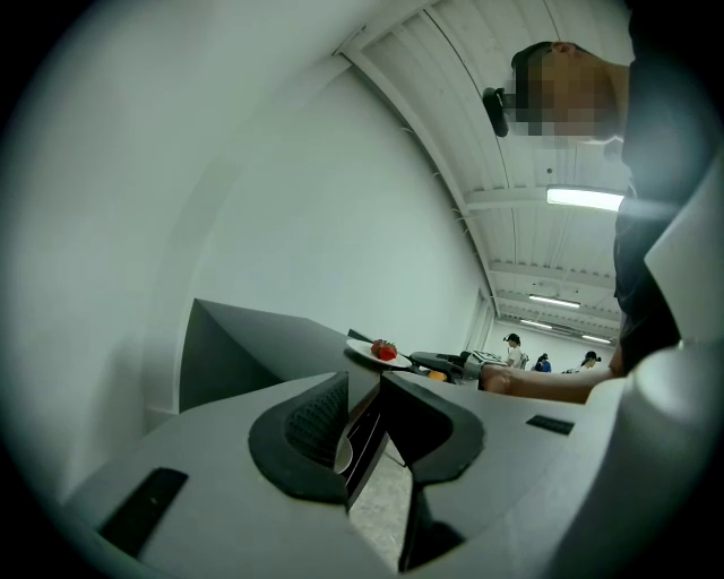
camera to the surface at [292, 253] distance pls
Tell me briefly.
The surface at [292, 253] is at a depth of 78.8 centimetres.
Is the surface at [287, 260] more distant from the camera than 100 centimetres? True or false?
False.
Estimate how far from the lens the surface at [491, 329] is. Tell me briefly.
The surface at [491, 329] sits 456.5 centimetres from the camera.
